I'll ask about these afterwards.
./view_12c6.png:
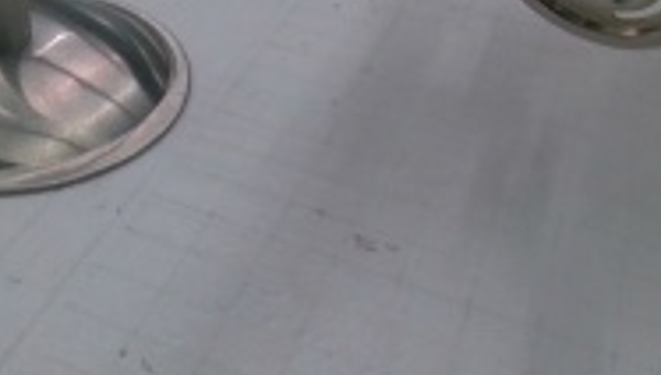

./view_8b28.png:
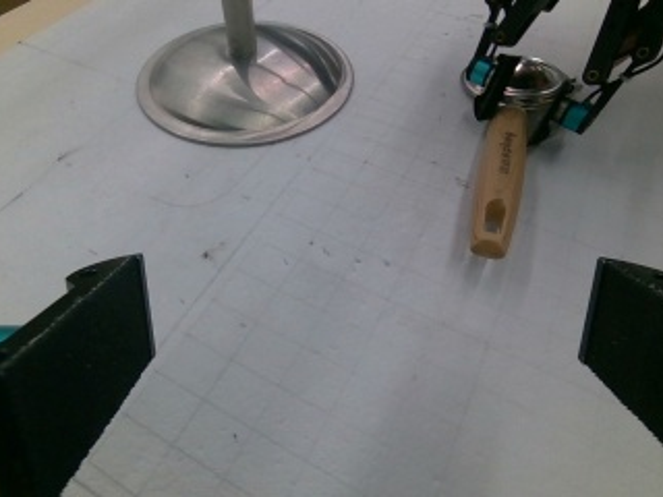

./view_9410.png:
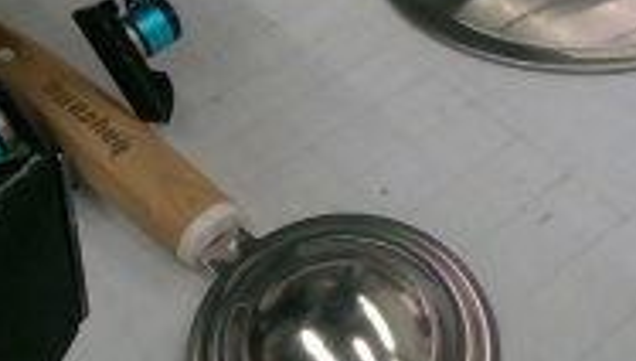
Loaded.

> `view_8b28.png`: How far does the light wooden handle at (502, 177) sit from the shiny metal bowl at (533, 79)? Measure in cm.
The actual distance between the shiny metal bowl at (533, 79) and the light wooden handle at (502, 177) is close to 11.0 cm.
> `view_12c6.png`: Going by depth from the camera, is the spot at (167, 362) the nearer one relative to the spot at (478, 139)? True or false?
True
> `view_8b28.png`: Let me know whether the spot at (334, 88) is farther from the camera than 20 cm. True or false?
True
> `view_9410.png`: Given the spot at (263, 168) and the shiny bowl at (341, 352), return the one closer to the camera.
Of the spot at (263, 168) and the shiny bowl at (341, 352), the shallower in depth is the shiny bowl at (341, 352).
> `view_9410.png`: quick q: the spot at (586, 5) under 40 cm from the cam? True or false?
True
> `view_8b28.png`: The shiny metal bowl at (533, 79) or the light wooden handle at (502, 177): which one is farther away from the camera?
Of the shiny metal bowl at (533, 79) and the light wooden handle at (502, 177), the one sitting further away is the shiny metal bowl.
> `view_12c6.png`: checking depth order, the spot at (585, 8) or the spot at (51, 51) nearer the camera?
Weighing the spot at (585, 8) against the spot at (51, 51) for camera distance, the nearer is the spot at (585, 8).
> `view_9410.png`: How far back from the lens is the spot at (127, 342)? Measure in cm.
By my estimate, the spot at (127, 342) is 18.7 cm from the camera.
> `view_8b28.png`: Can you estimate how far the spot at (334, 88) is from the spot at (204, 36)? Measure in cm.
distance from the spot at (204, 36) to the spot at (334, 88) is roughly 11.4 cm
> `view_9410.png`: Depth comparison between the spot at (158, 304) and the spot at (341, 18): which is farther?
Of the spot at (158, 304) and the spot at (341, 18), the one farther from the camera is the spot at (341, 18).
